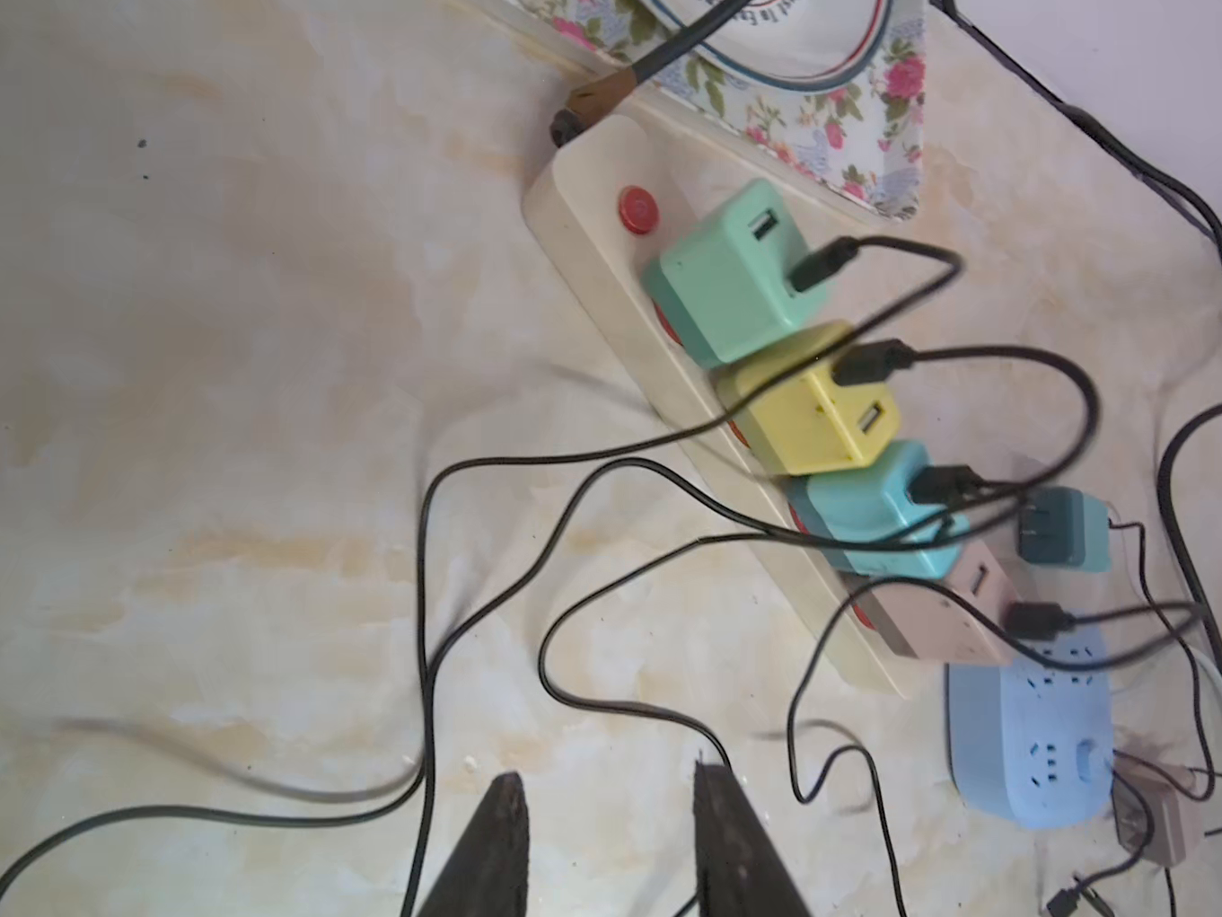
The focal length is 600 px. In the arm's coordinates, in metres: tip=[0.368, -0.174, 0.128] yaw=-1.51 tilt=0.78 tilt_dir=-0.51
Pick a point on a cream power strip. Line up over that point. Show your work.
Cream power strip: pixel (593, 234)
Spot straight below the gripper: (438, 697)
Offset right in the image ≈ 0.041 m
Offset up in the image ≈ 0.144 m
Image right, in the arm's axes = (cos(yaw), sin(yaw)) = (cos(-1.51), sin(-1.51)) = (0.061, -0.998)
Image up, in the arm's axes = (-sin(yaw), cos(yaw)) = (0.998, 0.061)
Move = offset right × image right + offset up × image up = 0.041 × (0.061, -0.998) + 0.144 × (0.998, 0.061) = (0.146, -0.032) m
New position = tip + move = (0.368, -0.174) + (0.146, -0.032) = (0.514, -0.206) m
Distance to move = √(0.146² + (-0.032)²) = 0.149 m
Lined up before the move (within 0.02 m)? 0.149 ≥ 0.02, so no
